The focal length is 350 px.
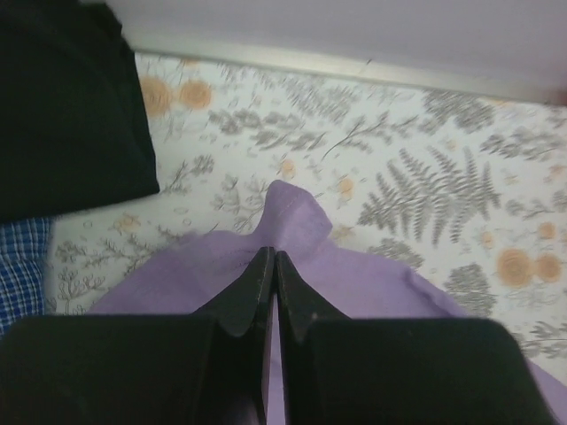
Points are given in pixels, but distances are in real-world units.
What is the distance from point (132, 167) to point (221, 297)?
7.76 inches

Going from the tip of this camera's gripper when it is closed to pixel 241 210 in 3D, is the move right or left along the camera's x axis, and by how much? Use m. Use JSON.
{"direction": "left", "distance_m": 0.030}

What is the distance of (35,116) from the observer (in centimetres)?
24.6

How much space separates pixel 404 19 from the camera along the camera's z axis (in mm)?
307

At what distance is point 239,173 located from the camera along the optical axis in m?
0.311

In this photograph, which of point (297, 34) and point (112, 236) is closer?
point (112, 236)

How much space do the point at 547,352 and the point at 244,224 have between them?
0.323 m

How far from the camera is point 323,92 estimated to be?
336mm

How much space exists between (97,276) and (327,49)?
0.995ft

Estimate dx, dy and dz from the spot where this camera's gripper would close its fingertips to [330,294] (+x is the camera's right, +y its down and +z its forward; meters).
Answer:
(0.047, 0.049, 0.146)

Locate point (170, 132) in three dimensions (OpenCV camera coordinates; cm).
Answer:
(-9.3, -7.3, 30.5)

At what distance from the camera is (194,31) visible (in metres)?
0.329

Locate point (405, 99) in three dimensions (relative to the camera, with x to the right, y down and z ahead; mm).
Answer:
(131, -118, 350)

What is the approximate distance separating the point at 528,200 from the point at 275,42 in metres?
0.307

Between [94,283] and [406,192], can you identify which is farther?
[406,192]

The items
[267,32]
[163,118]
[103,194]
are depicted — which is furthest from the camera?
[267,32]

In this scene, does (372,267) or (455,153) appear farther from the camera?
(455,153)

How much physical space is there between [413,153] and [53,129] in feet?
1.021

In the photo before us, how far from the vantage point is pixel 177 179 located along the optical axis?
300 millimetres

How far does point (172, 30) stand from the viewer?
1.076 ft

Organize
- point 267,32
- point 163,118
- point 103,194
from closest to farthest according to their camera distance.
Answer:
point 103,194, point 163,118, point 267,32

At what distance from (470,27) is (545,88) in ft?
0.500

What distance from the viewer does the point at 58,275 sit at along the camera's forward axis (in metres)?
0.275

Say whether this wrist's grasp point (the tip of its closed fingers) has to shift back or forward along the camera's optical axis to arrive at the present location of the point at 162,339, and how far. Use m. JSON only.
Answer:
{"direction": "back", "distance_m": 0.118}

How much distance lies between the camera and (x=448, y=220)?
0.340m

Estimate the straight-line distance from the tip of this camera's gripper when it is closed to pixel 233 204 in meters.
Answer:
0.163

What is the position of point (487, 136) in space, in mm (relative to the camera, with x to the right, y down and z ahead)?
(222, -83, 361)
